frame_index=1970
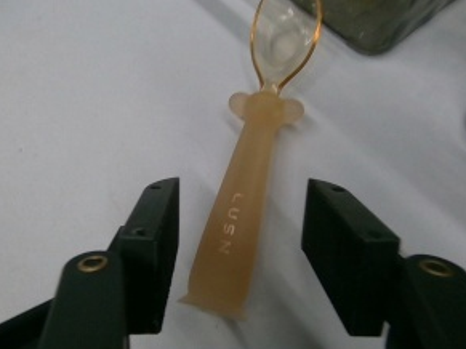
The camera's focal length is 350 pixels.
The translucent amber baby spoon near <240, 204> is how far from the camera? About 0.110 m.
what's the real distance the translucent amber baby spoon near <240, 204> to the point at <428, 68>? About 0.096 m.
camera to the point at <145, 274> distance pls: About 0.069 m.
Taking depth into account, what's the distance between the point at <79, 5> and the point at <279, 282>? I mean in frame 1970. About 0.159 m.
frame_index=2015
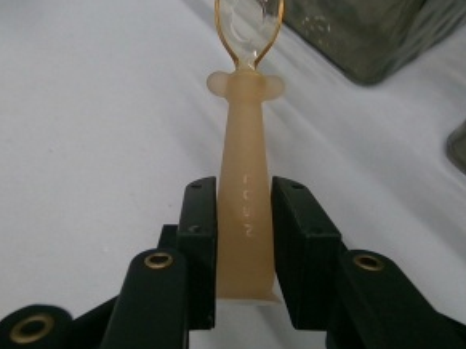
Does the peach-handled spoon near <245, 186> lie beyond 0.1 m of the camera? No.
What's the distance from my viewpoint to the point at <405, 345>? About 0.049 m.
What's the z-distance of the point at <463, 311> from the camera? About 0.124 m.
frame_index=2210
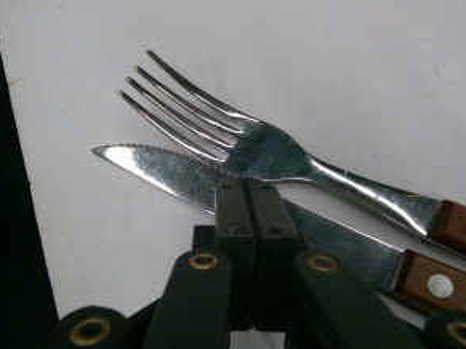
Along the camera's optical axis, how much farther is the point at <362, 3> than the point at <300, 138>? About 0.024 m.
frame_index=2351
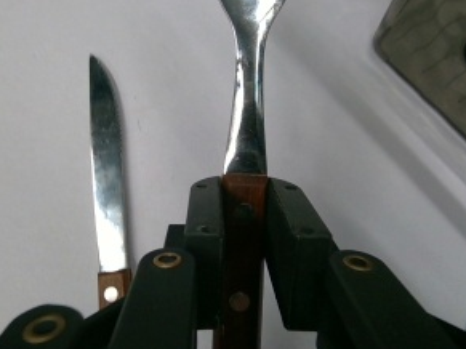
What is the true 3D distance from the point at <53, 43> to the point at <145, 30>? About 0.050 m.
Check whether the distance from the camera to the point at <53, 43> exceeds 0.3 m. No.
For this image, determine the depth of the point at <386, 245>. About 0.146 m.
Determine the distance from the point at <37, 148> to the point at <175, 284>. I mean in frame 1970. About 0.079 m.
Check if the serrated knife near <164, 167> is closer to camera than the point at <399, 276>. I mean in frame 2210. No.
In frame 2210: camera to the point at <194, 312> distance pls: About 0.053 m.
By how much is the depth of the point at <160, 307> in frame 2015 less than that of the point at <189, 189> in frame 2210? 0.061 m.
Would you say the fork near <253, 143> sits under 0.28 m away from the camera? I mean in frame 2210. Yes.
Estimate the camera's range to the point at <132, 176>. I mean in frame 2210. About 0.120 m.
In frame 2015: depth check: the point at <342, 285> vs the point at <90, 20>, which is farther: The point at <90, 20>.
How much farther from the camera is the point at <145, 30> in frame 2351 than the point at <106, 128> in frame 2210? 0.049 m.
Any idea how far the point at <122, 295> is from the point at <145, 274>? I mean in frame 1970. About 0.012 m.
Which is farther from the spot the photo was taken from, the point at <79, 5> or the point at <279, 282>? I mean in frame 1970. The point at <79, 5>.
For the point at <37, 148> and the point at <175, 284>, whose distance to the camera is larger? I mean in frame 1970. The point at <37, 148>.
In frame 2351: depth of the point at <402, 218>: About 0.149 m.
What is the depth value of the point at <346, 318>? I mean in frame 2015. About 0.065 m.
